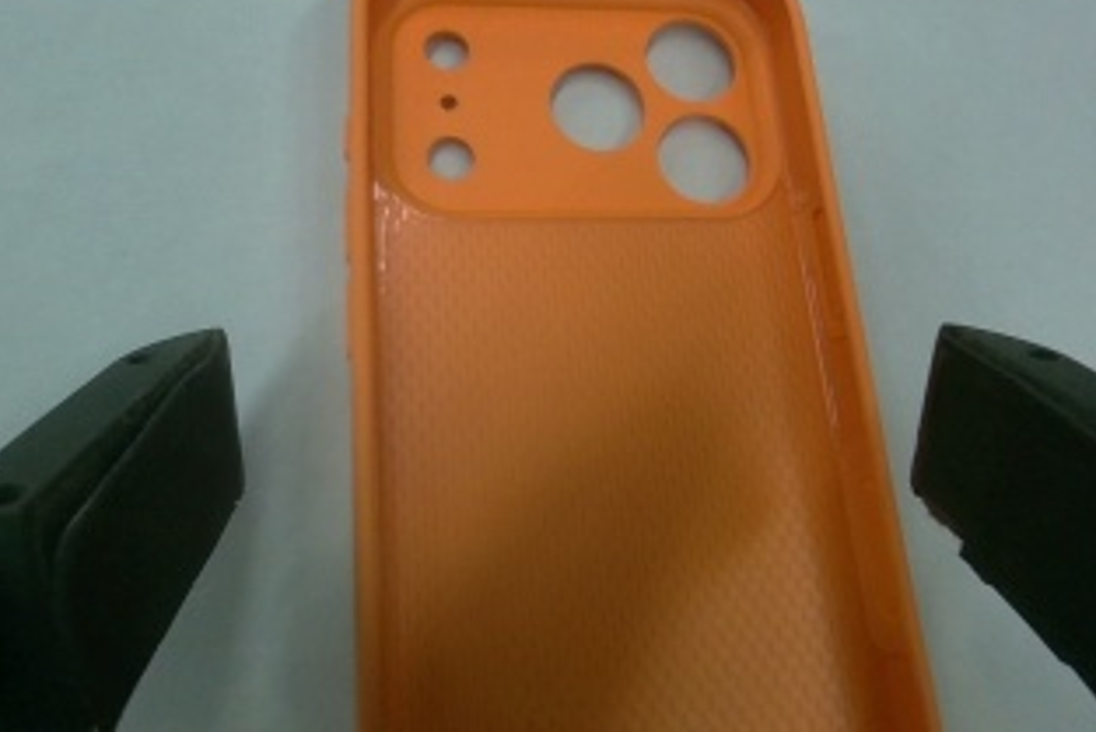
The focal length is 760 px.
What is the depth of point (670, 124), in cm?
13.2
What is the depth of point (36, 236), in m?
0.114
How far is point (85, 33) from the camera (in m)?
0.126
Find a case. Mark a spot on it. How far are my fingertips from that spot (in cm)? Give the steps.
Where the fingertips would meet: pixel (566, 362), depth: about 11.4 cm
Case: pixel (583, 366), depth: about 11.7 cm
Forward = object depth - fingertip depth = 11.7 - 11.4 = 0.3 cm
Right of the fingertips: about 0.3 cm
Down from the fingertips: about 0.1 cm
Distance = sqrt(forward^2 + right^2 + down^2) = sqrt(0.3^2 + 0.3^2 + 0.1^2) = 0.4 cm
